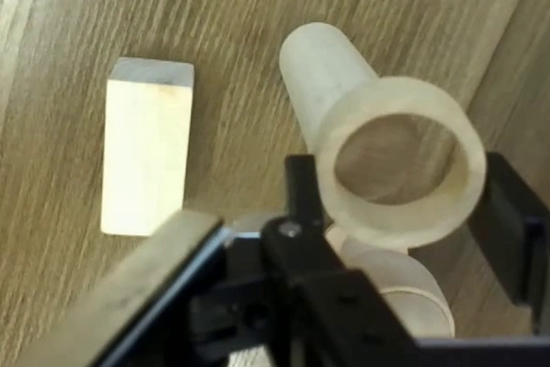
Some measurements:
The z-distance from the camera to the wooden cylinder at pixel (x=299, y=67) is 8.8 inches.
